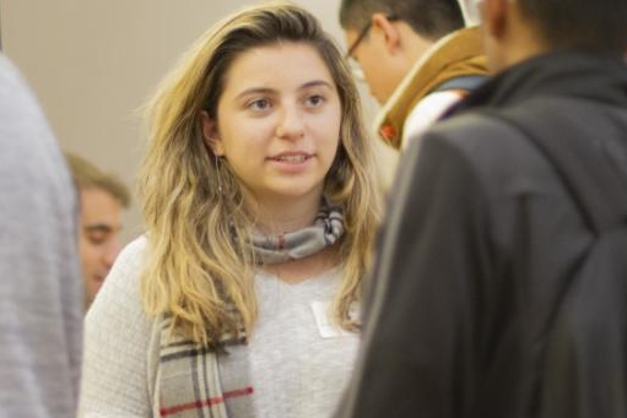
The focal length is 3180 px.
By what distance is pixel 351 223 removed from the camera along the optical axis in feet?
16.5

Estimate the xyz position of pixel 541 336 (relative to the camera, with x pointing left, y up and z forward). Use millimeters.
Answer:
(-194, -109, 2710)

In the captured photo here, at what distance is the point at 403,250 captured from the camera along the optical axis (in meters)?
2.73

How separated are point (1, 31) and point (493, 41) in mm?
6817

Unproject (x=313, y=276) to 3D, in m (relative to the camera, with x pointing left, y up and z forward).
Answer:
(0.00, -0.10, 4.91)

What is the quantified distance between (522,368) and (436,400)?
0.08 meters

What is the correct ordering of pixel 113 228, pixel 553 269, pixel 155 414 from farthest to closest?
pixel 113 228, pixel 155 414, pixel 553 269

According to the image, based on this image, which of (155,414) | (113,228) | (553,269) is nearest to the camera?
(553,269)

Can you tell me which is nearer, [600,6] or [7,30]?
[600,6]

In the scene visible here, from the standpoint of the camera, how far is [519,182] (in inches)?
107

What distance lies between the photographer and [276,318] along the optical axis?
15.6ft

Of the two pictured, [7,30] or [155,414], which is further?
[7,30]

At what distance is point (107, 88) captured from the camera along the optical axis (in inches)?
399

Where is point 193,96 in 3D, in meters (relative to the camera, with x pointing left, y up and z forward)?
(0.19, 0.18, 5.08)

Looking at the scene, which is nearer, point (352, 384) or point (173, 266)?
point (352, 384)

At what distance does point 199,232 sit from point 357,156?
391mm

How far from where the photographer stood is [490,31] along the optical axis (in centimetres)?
305

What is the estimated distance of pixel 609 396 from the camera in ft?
8.69

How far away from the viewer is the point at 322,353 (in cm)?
468

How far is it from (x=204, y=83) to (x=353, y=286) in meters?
0.47

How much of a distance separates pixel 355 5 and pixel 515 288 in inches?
209

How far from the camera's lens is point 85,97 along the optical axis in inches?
395

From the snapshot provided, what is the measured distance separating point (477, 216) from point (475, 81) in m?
2.48
